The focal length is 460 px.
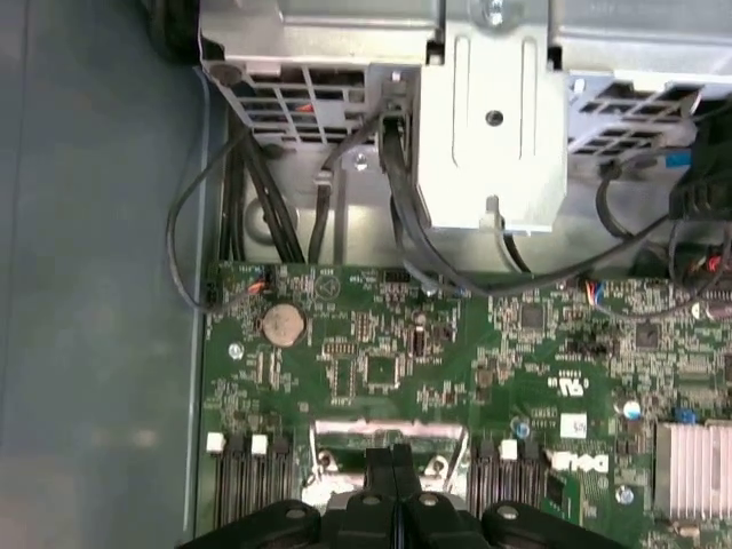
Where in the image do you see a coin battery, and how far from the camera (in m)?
(283, 324), 0.219 m

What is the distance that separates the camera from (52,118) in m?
0.117

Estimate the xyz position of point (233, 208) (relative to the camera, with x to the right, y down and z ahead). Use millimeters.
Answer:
(-69, -37, 241)

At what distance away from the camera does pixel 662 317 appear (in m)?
0.224

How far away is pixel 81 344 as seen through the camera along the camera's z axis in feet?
0.434

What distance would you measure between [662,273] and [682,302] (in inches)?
0.68

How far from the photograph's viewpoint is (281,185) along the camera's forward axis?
9.63 inches

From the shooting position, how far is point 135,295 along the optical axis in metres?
0.162

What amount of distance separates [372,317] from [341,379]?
0.034 m

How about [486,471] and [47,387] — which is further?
[486,471]

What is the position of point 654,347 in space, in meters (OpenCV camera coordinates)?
(0.145, 0.034, 0.224)

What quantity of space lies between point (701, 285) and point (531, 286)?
8.3cm

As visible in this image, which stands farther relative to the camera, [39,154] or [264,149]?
[264,149]

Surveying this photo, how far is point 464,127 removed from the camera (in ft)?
0.478

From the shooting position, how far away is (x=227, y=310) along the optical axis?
225 mm

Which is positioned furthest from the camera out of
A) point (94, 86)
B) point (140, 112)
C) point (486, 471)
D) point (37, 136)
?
point (486, 471)

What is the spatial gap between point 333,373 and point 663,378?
0.164 meters

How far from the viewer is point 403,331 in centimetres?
22.5

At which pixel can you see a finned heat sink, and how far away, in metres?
(693,468), 0.214 metres
